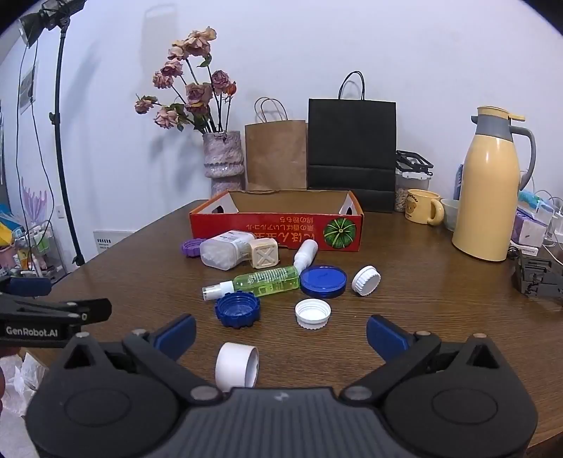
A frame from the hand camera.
**Question:** From the camera's point of view, is the black bag or the red cardboard box farther away?
A: the black bag B: the red cardboard box
**Answer:** A

**Question:** In this image, is the white tube cap near (366, 280) narrower than 7 centimetres?
A: Yes B: No
**Answer:** A

**Question:** Q: distance between the white tube cap near (366, 280) and the black bag near (352, 135)?
A: 71 centimetres B: 51 centimetres
**Answer:** B

